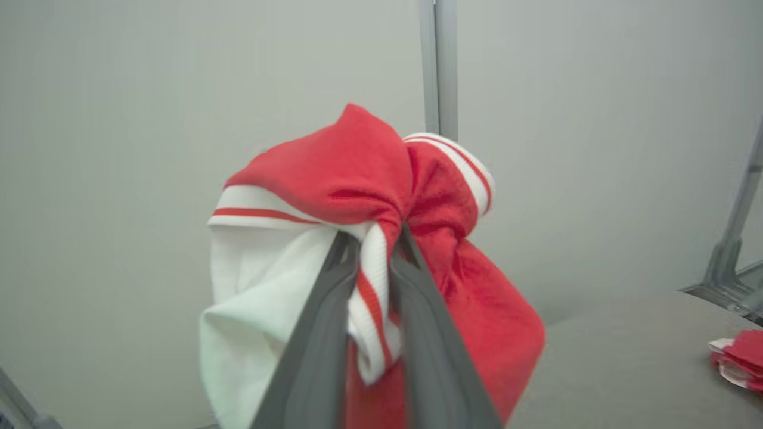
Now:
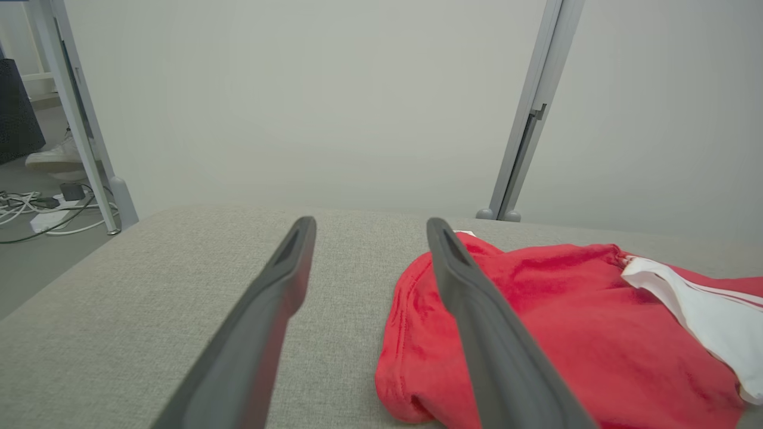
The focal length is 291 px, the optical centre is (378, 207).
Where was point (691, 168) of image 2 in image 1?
[616, 229]
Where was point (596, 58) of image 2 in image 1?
[509, 175]
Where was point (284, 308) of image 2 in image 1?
on the gripper
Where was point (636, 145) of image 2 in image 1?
[565, 227]
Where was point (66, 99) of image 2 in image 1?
out of view
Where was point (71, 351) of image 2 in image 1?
out of view
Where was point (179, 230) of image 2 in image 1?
out of view
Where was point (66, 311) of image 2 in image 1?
out of view
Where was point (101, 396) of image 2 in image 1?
out of view
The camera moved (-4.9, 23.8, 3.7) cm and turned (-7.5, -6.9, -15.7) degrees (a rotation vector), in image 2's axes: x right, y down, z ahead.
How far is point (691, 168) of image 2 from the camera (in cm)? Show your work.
In image 1: (616, 229)
Lens distortion: too large to triangulate
Depth by eye ~ 64.8 cm
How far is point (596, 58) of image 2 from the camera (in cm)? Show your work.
In image 1: (509, 175)
Lens distortion: too large to triangulate
Depth by eye ~ 55.9 cm
